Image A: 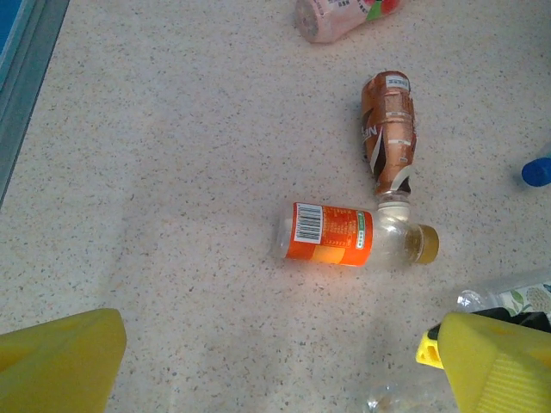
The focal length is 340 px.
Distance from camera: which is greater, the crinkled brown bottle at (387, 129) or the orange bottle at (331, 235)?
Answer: crinkled brown bottle
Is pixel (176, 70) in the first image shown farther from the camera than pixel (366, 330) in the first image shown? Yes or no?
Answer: Yes
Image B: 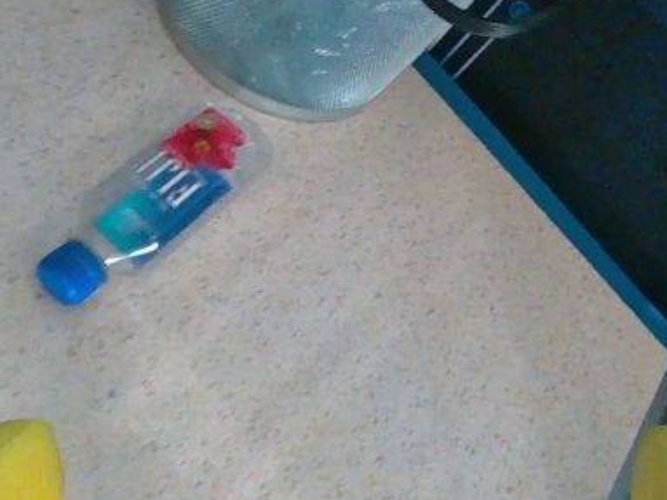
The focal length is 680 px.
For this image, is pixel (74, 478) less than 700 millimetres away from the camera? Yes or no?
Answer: Yes
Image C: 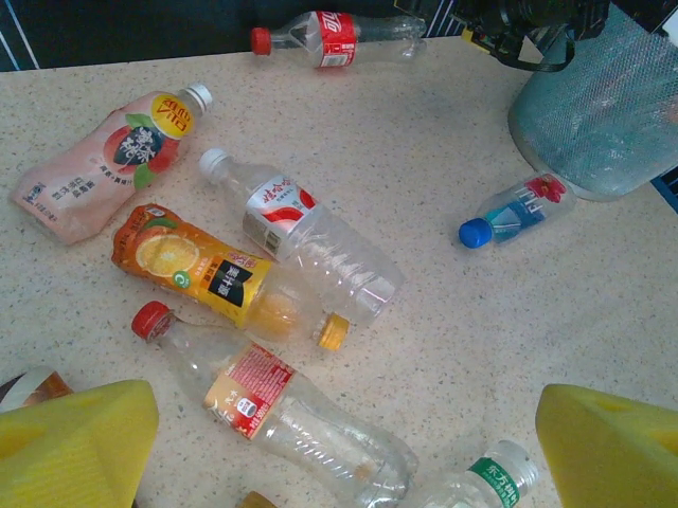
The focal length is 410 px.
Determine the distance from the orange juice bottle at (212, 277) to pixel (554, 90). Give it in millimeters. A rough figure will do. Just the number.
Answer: 470
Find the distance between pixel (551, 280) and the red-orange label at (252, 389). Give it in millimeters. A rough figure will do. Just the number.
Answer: 373
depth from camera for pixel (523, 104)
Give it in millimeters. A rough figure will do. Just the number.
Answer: 571
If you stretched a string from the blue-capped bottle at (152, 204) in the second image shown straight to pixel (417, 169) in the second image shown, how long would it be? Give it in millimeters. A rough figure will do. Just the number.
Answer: 255
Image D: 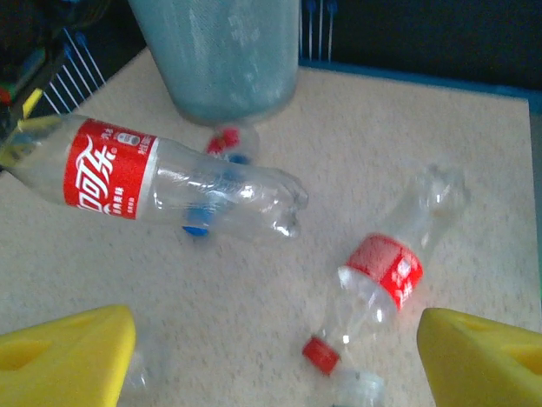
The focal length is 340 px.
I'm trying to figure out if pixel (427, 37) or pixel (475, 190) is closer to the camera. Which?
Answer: pixel (475, 190)
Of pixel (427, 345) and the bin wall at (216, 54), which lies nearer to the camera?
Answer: pixel (427, 345)
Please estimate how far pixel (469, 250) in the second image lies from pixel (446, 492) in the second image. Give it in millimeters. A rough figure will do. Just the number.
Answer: 191
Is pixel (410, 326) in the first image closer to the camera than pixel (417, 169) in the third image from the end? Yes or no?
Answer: Yes
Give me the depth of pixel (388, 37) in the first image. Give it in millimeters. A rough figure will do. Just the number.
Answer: 472
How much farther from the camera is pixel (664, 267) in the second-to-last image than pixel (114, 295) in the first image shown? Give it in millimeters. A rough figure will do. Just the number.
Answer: 218
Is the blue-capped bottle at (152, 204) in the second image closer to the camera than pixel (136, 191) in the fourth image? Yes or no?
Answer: No
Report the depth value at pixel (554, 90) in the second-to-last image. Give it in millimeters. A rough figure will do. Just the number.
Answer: 512
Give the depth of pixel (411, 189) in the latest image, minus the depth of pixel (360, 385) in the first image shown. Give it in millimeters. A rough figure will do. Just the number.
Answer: 103
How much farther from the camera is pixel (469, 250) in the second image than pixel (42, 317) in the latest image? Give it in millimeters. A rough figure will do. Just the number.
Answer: 195
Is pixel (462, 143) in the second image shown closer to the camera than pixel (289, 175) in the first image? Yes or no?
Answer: No
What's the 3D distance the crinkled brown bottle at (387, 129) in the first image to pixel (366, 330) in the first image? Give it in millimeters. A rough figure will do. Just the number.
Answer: 208
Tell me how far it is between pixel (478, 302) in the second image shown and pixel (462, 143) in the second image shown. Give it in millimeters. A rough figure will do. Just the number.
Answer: 153
